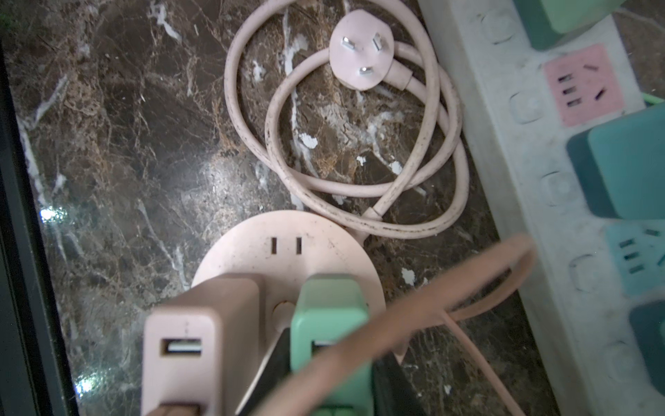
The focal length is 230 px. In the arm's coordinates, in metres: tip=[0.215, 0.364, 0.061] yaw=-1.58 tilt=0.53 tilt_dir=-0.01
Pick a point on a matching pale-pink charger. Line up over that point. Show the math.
Matching pale-pink charger: at (201, 338)
Where the gripper would land: (329, 339)
Error right in the image ≈ -0.040 m
Error up in the image ≈ 0.011 m
Image right, in the arm's axes = (cos(yaw), sin(yaw)) = (cos(-1.58), sin(-1.58)) = (-0.009, -1.000)
Image up, in the arm's axes = (-sin(yaw), cos(yaw)) = (1.000, -0.009)
Move = error right · image right + error up · image up = -0.040 · (-0.009, -1.000) + 0.011 · (1.000, -0.009) = (0.011, 0.040) m
New position = tip + move = (0.215, 0.364) + (0.011, 0.040) = (0.226, 0.404) m
Length of the move = √(0.011² + 0.040²) = 0.041 m
Lined up before moving (within 0.02 m)? 0.041 ≥ 0.02, so no
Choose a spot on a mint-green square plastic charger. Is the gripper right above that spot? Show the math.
Mint-green square plastic charger: at (331, 316)
Where the gripper would land: (329, 339)
Error right in the image ≈ 0.000 m
Error up in the image ≈ 0.017 m
Image right, in the arm's axes = (cos(yaw), sin(yaw)) = (cos(-1.58), sin(-1.58)) = (-0.009, -1.000)
Image up, in the arm's axes = (-sin(yaw), cos(yaw)) = (1.000, -0.009)
Move = error right · image right + error up · image up = 0.000 · (-0.009, -1.000) + 0.017 · (1.000, -0.009) = (0.017, 0.000) m
New position = tip + move = (0.215, 0.364) + (0.017, 0.000) = (0.232, 0.364) m
Length of the move = √(0.017² + 0.000²) = 0.017 m
Lined up (within 0.02 m)? 0.017 < 0.02, so yes
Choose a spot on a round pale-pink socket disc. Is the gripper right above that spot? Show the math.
Round pale-pink socket disc: at (252, 244)
Where the gripper would land: (329, 339)
Error right in the image ≈ -0.039 m
Error up in the image ≈ 0.034 m
Image right, in the arm's axes = (cos(yaw), sin(yaw)) = (cos(-1.58), sin(-1.58)) = (-0.009, -1.000)
Image up, in the arm's axes = (-sin(yaw), cos(yaw)) = (1.000, -0.009)
Move = error right · image right + error up · image up = -0.039 · (-0.009, -1.000) + 0.034 · (1.000, -0.009) = (0.034, 0.039) m
New position = tip + move = (0.215, 0.364) + (0.034, 0.039) = (0.249, 0.403) m
Length of the move = √(0.034² + 0.039²) = 0.052 m
Lined up (within 0.02 m)? 0.052 ≥ 0.02, so no
